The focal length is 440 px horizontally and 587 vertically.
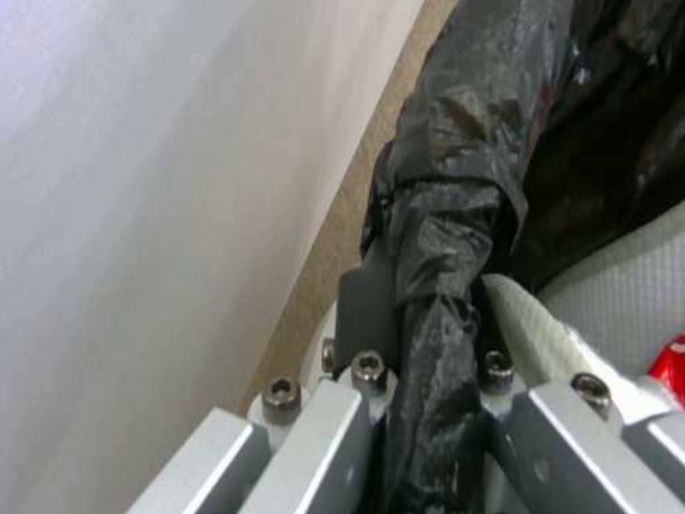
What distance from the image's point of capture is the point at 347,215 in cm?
52.8

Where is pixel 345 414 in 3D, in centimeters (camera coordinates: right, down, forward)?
(0.1, 2.2, 8.3)

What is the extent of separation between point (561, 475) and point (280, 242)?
0.385 m

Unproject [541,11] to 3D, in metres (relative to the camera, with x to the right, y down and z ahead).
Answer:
(0.058, -0.054, 0.127)

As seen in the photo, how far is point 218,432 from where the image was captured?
83 millimetres

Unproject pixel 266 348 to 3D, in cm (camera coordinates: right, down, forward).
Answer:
(-8.2, 7.5, 48.7)

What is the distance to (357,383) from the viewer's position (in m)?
0.097

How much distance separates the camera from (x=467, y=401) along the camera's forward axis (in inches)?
3.57

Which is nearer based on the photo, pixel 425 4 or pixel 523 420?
pixel 523 420

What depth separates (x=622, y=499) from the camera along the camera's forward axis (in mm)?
62

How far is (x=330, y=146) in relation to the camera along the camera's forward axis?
0.481 m

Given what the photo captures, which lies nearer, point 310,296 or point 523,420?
point 523,420

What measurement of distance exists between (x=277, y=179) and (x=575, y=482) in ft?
1.152

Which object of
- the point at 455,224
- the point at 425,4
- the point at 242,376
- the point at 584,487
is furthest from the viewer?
the point at 425,4

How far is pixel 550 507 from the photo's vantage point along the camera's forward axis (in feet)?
0.254

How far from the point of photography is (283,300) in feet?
1.619

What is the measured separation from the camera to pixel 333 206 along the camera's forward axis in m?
0.529

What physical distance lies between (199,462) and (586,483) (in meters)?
0.064

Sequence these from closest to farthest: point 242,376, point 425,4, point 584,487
point 584,487
point 242,376
point 425,4

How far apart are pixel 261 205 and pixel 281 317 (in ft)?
0.443

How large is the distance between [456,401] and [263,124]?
0.293m

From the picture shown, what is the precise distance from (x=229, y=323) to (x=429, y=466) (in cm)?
34.1

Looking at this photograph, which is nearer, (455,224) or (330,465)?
(330,465)
